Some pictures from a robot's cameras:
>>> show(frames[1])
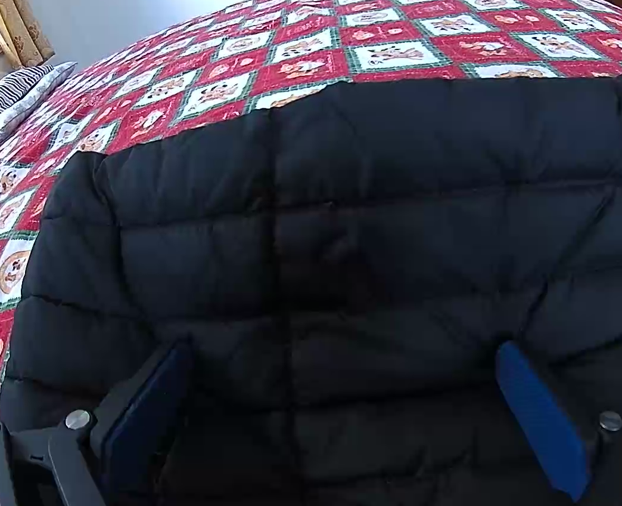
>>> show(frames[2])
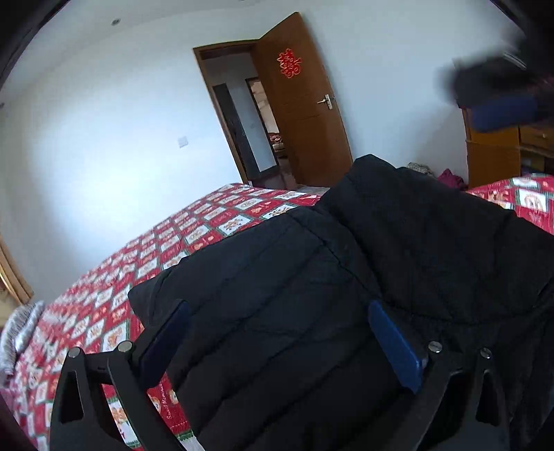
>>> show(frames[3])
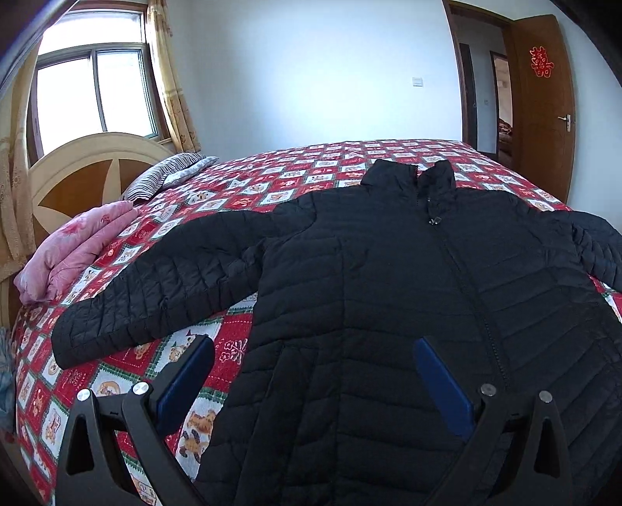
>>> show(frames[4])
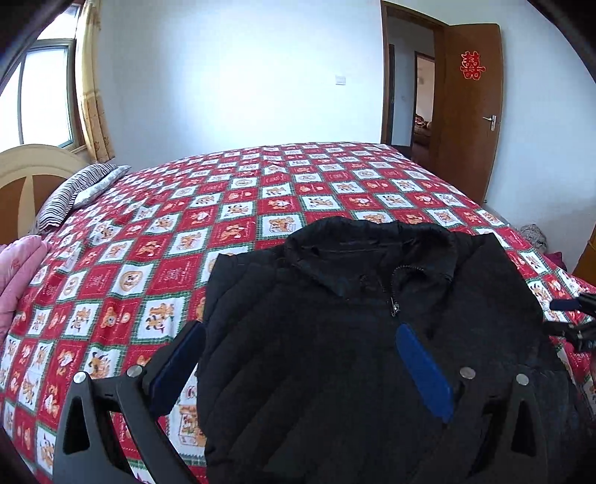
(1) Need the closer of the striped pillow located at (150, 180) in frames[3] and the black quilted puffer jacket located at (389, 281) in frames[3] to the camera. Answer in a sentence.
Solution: I'd say the black quilted puffer jacket.
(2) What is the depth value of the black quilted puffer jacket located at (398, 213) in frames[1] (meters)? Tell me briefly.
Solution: 0.095 m, roughly.
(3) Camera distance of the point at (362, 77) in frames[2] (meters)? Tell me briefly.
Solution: Maybe 1.229 m.
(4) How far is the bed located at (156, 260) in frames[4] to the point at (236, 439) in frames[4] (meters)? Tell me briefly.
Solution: Best guess: 0.347 m.
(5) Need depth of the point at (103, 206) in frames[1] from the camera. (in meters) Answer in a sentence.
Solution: It's about 0.115 m away.
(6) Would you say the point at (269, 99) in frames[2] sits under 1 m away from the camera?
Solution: no
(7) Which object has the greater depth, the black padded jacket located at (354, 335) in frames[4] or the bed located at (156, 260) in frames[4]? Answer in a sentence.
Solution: The bed sits farther back.
